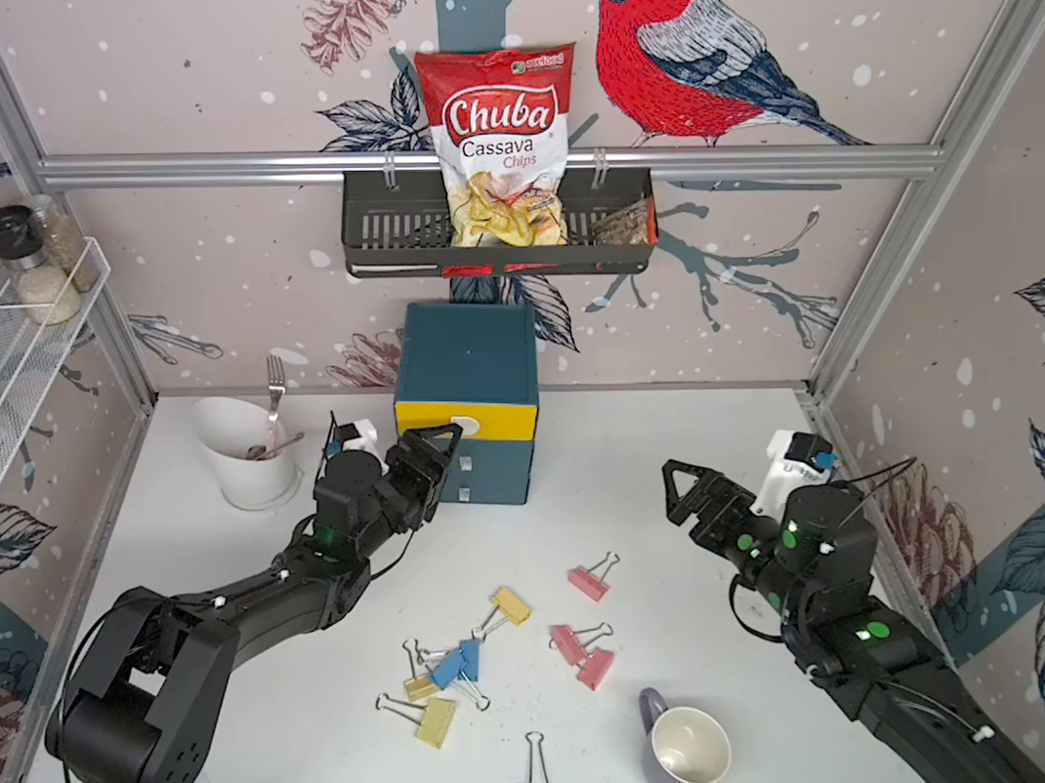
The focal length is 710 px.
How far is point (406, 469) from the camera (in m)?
0.791
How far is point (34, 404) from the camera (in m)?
0.784
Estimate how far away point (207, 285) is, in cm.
112.0
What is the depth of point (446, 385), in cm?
92.8
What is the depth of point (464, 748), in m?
0.855
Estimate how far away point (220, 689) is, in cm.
49.2
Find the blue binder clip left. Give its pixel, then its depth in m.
(453, 661), 0.905 m
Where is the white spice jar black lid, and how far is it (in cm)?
(15, 234), 78.6 cm
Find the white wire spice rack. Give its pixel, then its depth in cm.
(9, 355), 83.9 cm
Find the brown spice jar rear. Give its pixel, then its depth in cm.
(62, 241), 86.1 cm
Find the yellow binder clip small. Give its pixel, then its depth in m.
(419, 683), 0.895 m
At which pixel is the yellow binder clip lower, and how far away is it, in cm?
(436, 720), 85.9 cm
